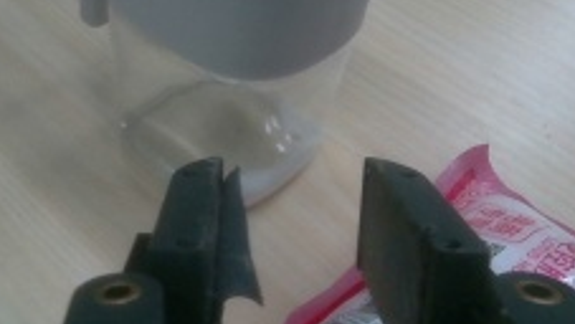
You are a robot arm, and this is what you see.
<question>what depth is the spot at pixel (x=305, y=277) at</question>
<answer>about 19.9 cm</answer>
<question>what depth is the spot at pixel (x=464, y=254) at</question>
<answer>about 7.4 cm</answer>
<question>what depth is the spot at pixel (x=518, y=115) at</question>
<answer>about 28.7 cm</answer>
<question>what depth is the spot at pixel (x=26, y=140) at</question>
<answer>about 21.4 cm</answer>
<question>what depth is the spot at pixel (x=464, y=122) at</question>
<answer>about 27.5 cm</answer>
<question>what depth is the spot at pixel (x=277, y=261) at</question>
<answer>about 20.1 cm</answer>
